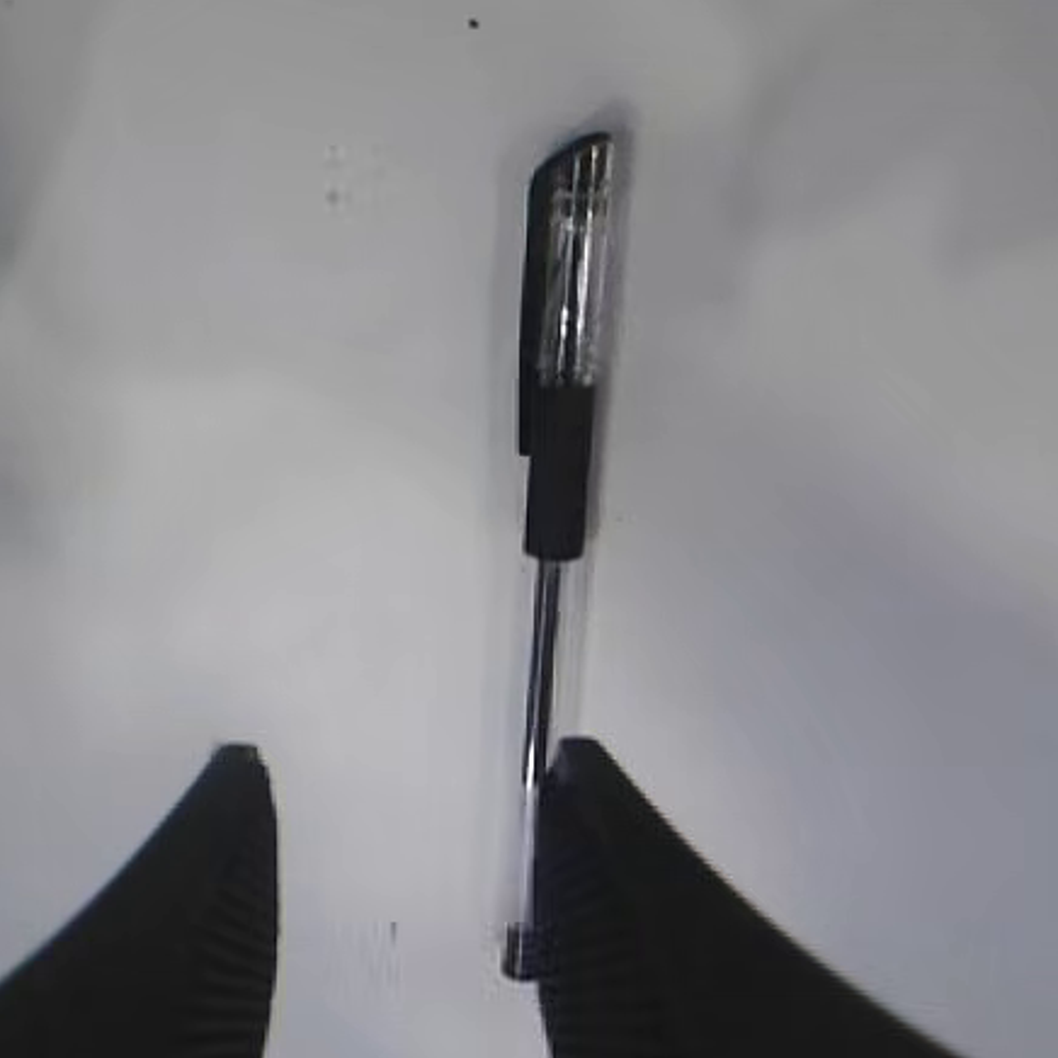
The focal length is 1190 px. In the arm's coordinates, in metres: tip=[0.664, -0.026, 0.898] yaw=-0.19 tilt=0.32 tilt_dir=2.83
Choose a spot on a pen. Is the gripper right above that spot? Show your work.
Pen: at (554, 510)
Where the gripper would land: (547, 490)
Error right in the picture ≈ 0.002 m
Error up in the picture ≈ -0.004 m
Picture right, in the arm's axes = (cos(yaw), sin(yaw)) = (cos(-0.19), sin(-0.19)) = (0.982, -0.189)
Picture up, in the arm's axes = (-sin(yaw), cos(yaw)) = (0.189, 0.982)
Move = error right × picture right + error up × picture up = 0.002 × (0.982, -0.189) + (-0.004) × (0.189, 0.982) = (0.001, -0.004) m
New position = tip + move = (0.664, -0.026) + (0.001, -0.004) = (0.665, -0.030) m
Length of the move = √(0.001² + (-0.004)²) = 0.004 m
Lined up (within 0.02 m)? 0.004 < 0.02, so yes
